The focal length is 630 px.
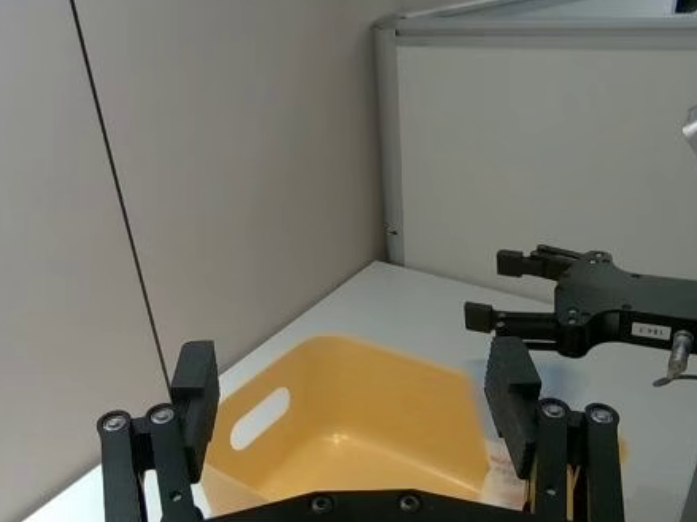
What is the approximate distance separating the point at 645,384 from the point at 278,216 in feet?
1.502

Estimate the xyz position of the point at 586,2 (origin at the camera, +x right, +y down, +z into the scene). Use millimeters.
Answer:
(387, -420, 1038)

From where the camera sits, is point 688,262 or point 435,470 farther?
point 688,262

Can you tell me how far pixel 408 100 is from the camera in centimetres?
85.1

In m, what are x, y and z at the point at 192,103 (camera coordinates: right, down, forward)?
(-0.149, -0.150, 0.600)

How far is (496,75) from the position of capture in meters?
0.762

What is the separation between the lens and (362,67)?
2.708 ft

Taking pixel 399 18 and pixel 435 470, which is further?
pixel 399 18

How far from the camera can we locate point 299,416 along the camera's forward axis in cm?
59.7

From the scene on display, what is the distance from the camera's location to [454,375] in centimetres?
52.8

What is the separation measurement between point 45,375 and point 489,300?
0.580 metres

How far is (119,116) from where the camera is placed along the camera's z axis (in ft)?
1.754

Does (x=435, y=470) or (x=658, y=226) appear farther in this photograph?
(x=658, y=226)

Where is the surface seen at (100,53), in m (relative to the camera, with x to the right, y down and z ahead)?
(-0.201, -0.168, 0.505)

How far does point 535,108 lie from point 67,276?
550mm

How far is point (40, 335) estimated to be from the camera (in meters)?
0.518

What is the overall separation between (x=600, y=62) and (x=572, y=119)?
0.231 feet

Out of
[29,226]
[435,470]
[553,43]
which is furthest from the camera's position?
[553,43]

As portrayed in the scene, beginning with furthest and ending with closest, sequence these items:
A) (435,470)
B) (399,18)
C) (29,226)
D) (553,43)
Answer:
(399,18), (553,43), (435,470), (29,226)

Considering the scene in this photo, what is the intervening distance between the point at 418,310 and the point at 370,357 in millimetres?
298

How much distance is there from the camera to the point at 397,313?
85.5 cm

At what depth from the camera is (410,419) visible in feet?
1.860

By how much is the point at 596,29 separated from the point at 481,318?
1.397 feet
